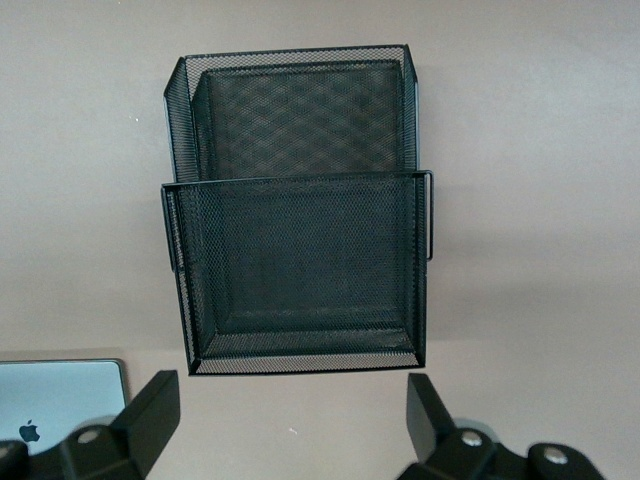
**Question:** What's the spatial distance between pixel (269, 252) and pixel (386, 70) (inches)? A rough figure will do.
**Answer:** approx. 11 inches

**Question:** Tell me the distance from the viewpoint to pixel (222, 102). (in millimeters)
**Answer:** approx. 488 millimeters

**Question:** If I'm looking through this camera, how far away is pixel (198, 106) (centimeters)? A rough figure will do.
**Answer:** approx. 45 centimeters

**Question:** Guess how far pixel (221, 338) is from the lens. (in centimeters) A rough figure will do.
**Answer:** approx. 47 centimeters

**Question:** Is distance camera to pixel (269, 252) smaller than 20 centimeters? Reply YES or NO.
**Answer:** NO

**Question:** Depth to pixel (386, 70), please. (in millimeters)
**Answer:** approx. 478 millimeters

